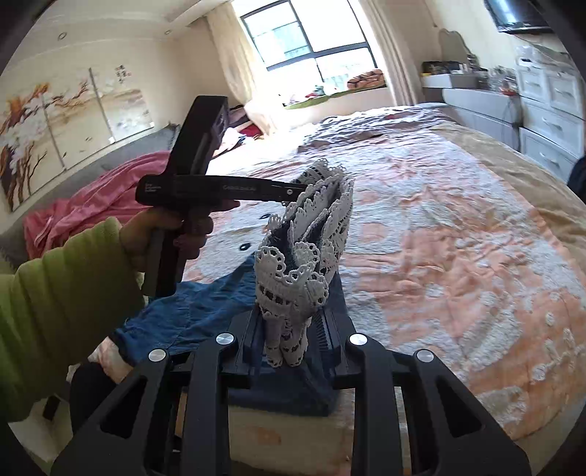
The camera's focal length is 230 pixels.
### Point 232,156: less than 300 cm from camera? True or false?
True.

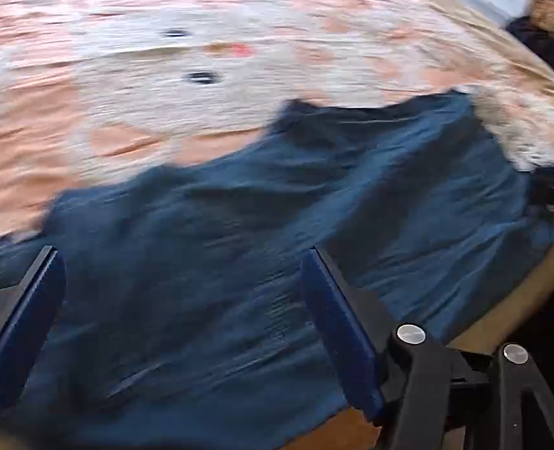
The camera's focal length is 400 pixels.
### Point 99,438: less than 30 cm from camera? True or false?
True.

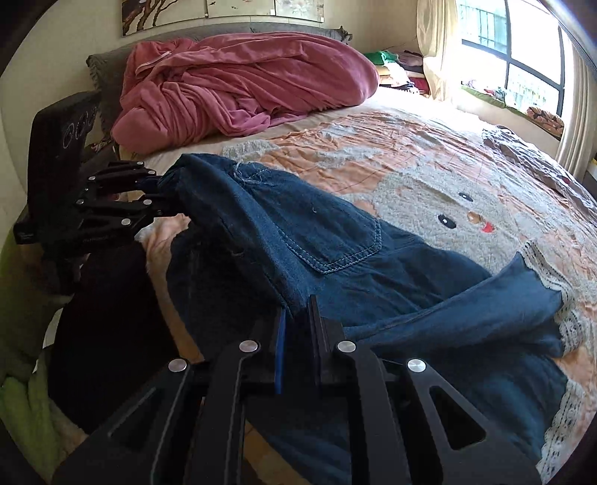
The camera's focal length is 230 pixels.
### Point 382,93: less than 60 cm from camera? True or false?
False.

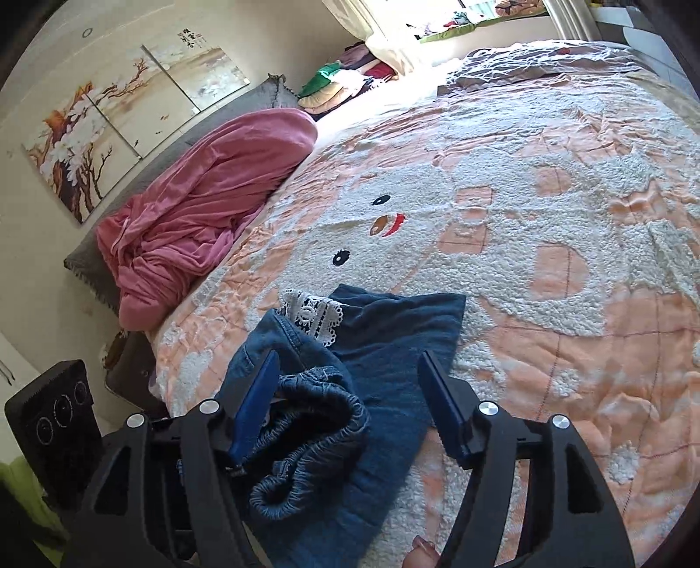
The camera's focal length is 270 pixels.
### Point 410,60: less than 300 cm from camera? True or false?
True.

